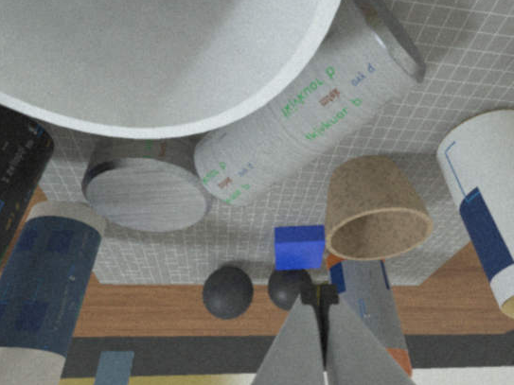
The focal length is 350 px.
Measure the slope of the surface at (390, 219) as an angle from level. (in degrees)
Around 78°
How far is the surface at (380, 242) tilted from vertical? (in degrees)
Around 8°
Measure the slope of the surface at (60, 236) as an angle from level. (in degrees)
Around 90°
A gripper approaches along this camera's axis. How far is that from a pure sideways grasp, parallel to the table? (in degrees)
Around 36°
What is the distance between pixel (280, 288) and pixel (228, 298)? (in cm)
Around 5.5 centimetres
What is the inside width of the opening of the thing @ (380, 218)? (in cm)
Around 6.9 centimetres
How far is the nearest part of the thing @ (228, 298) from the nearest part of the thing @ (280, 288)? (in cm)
Around 1.5 centimetres
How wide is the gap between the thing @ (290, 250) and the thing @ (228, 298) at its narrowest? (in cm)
Around 3.4 centimetres
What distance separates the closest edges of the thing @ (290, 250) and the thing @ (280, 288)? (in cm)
Around 0.5 centimetres
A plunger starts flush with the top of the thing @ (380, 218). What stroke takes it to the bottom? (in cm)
Around 5.2 centimetres
